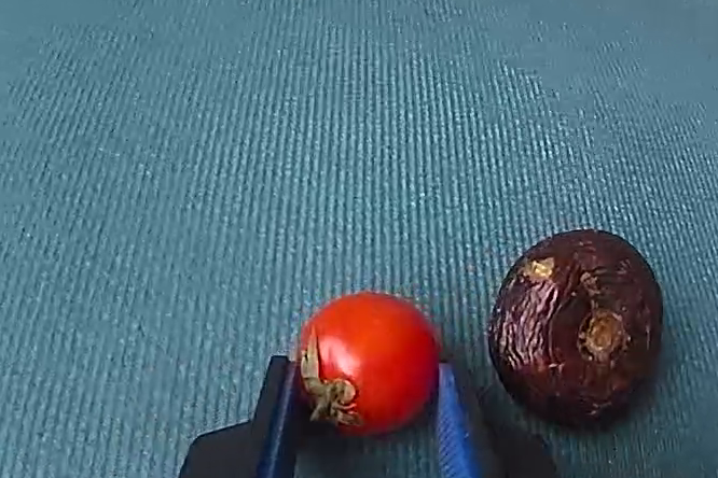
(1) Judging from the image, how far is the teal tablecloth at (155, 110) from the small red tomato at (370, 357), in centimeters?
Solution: about 9.9 centimeters
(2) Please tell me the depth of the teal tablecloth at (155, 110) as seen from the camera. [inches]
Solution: about 6.9 inches
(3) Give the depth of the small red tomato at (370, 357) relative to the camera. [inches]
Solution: about 4.6 inches
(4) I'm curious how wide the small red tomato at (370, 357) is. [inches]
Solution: about 1.1 inches
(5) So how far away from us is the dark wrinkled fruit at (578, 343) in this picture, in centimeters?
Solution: about 12.3 centimeters
